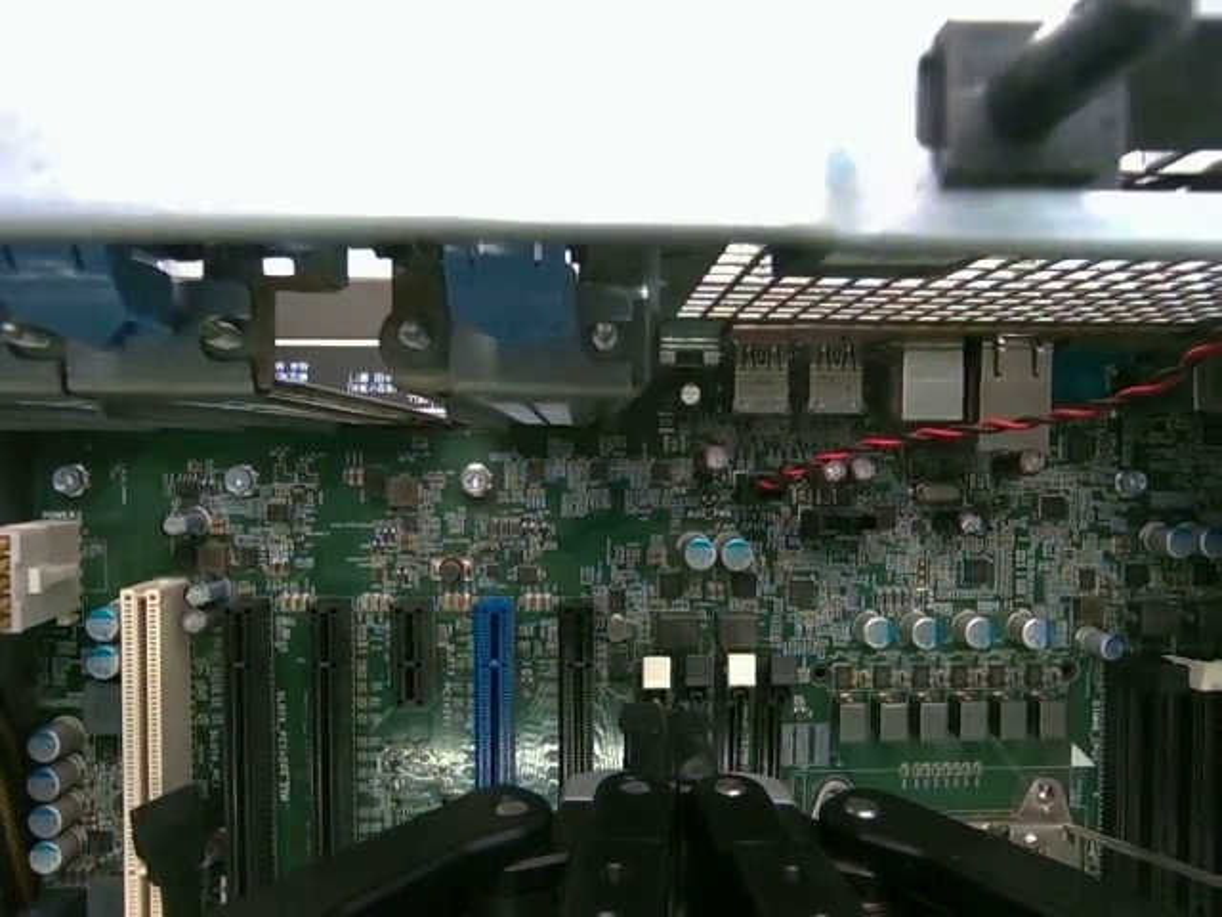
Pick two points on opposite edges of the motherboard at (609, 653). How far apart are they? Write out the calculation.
True size ≈ 28.9 cm
Edges: (42, 677), (1158, 630)
Apparent size = √((1158 - 42)² + (677 - 630)²) = 1117 px
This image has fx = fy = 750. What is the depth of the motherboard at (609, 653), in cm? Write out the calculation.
Depth = focal length × true size / apparent size = 750 × 28.9 / 1117 = 19.4 cm
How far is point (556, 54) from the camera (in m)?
0.041
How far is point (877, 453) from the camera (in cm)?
19.5
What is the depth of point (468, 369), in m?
0.082
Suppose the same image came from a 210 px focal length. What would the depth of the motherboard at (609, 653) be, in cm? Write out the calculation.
Depth = focal length × true size / apparent size = 210 × 28.9 / 1117 = 5.4 cm
